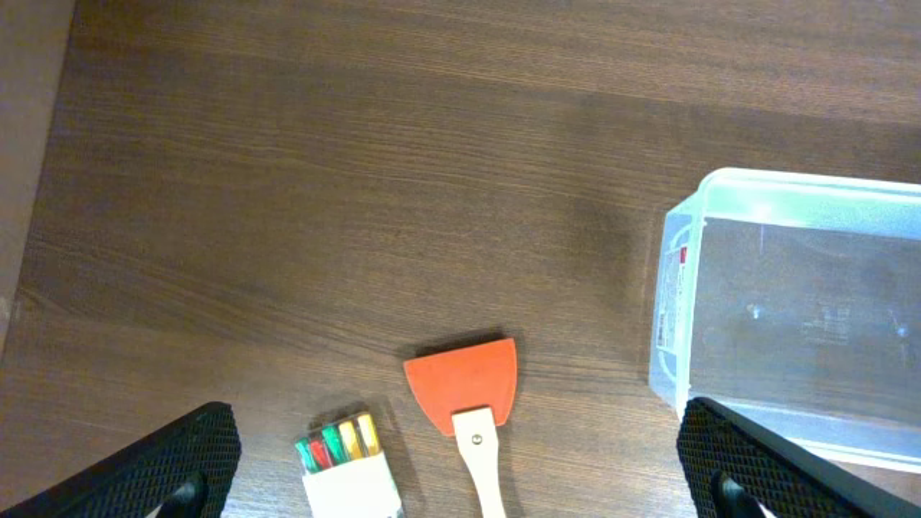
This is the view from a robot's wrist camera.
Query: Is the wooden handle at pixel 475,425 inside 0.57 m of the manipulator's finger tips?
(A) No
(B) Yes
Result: B
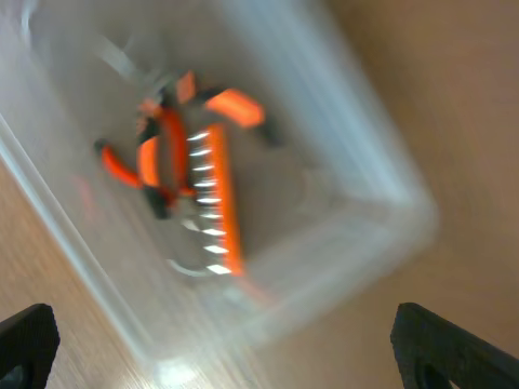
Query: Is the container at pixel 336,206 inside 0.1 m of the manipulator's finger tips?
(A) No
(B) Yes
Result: A
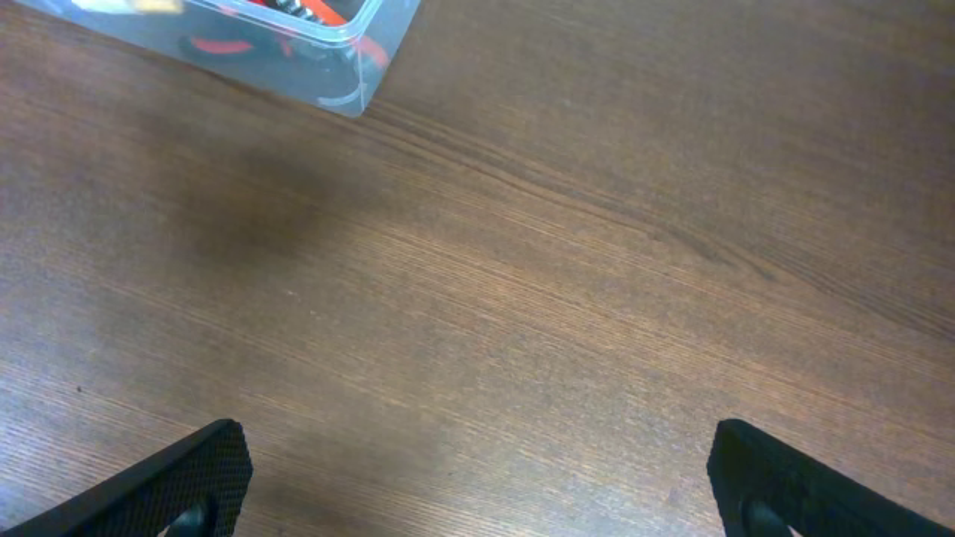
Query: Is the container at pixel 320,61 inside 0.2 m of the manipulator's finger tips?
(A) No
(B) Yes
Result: A
